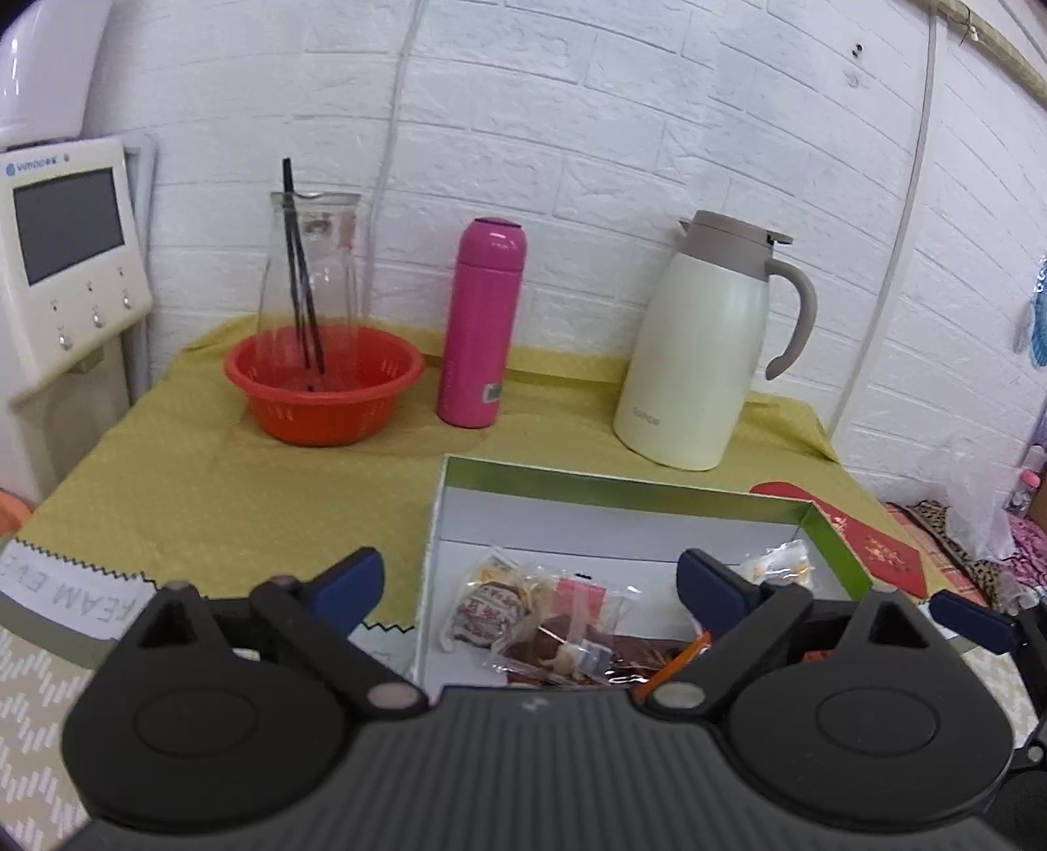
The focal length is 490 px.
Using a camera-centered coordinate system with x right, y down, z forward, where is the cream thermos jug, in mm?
(152, -89, 439)
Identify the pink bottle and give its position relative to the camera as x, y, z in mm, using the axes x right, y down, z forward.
(-40, -159, 398)
